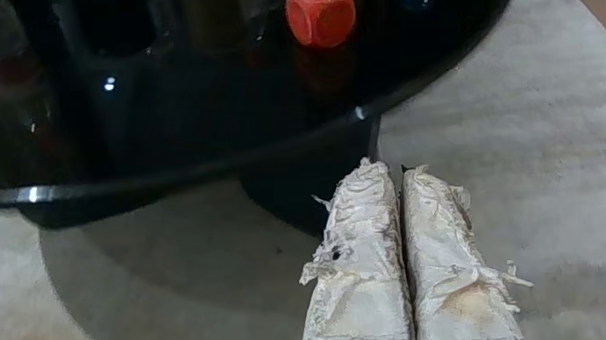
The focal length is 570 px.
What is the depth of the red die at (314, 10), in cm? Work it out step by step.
Real size ≈ 6.5 cm
Endpoints: (286, 10), (355, 10)
Size in the image = 355 - 286 = 69 px
Depth = focal length · real size / size in the image = 570 · 6.5 / 69 = 53.7 cm
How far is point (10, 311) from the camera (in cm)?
87.2
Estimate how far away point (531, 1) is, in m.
1.410
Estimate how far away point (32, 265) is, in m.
0.930
